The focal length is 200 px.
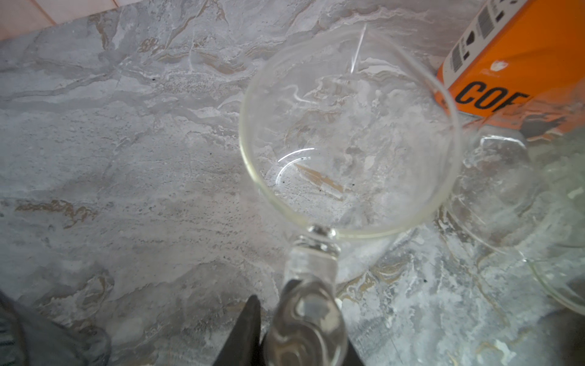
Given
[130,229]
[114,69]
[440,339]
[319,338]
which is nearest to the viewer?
[319,338]

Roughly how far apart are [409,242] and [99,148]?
0.940 ft

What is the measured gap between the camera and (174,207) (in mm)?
175

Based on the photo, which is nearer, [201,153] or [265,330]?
[265,330]

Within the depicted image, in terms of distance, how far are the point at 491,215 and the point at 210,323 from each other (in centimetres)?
23.9

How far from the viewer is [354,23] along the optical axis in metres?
0.238

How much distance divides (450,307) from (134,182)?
0.895 ft

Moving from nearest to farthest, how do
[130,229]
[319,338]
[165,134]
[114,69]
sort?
1. [319,338]
2. [130,229]
3. [165,134]
4. [114,69]

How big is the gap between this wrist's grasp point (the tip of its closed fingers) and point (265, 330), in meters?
0.073

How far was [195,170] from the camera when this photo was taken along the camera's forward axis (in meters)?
0.185

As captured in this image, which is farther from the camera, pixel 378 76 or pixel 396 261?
pixel 378 76

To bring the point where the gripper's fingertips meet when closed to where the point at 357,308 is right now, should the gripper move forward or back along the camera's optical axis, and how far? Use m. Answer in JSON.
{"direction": "forward", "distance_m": 0.058}

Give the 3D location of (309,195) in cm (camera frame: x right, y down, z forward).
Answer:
(2.0, 0.6, 17.8)

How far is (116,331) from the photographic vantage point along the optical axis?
0.149 m

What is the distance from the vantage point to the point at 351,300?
15.4cm

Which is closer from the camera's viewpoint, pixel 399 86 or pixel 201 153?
pixel 201 153

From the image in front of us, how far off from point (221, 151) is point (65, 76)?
7.63 inches

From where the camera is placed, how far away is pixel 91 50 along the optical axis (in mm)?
228

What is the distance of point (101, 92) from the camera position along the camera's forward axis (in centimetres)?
21.1

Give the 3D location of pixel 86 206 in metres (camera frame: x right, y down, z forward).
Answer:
(-0.172, 0.014, 0.176)

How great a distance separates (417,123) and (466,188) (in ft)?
0.226

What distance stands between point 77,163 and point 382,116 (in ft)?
0.950

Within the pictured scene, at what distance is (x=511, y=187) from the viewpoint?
17.9 cm

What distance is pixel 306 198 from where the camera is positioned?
17.7cm

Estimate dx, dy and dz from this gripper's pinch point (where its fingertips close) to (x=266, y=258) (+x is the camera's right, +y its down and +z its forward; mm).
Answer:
(-15, 1, 69)

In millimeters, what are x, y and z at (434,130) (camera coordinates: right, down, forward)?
(141, -51, 196)

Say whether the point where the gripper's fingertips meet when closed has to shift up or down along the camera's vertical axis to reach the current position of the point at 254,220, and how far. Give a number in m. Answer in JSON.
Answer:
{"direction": "up", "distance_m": 0.026}
